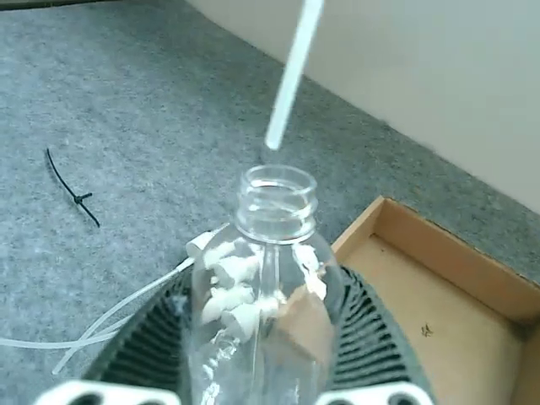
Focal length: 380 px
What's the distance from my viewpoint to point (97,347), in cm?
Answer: Roughly 23 centimetres.
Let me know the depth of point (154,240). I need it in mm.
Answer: Looks like 287 millimetres.
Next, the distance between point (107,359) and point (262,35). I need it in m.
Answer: approx 0.56 metres
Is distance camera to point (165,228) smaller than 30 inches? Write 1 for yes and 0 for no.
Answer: 1
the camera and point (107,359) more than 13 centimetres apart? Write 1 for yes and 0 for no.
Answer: 0
